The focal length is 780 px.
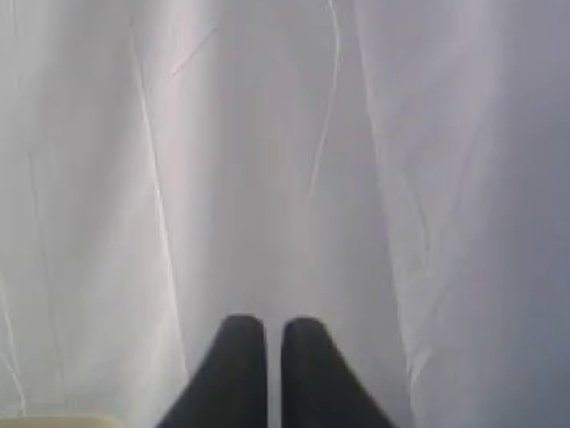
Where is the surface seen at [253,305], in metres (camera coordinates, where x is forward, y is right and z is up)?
(0.855, -0.035, -0.098)

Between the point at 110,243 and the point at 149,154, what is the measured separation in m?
0.114

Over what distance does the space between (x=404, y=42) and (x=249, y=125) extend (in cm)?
17.6

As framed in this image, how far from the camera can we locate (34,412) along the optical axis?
949 millimetres

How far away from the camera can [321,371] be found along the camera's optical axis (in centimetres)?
10.0

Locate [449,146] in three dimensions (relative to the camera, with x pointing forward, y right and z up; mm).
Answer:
(776, 162, 67)

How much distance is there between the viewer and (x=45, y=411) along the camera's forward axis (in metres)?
0.947

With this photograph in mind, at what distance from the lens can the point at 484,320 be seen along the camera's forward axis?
81.8cm

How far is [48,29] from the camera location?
81.6 cm

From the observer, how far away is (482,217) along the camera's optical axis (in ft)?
2.593

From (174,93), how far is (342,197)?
0.671 ft

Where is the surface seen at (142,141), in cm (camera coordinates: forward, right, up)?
(83.4, -15.2, 7.8)

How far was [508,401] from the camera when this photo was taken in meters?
0.836

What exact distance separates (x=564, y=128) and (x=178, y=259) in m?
0.418

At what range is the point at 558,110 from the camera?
0.751 metres

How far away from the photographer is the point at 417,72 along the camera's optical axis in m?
0.760

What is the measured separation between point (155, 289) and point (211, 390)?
799mm

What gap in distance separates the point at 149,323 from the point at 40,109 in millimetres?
265
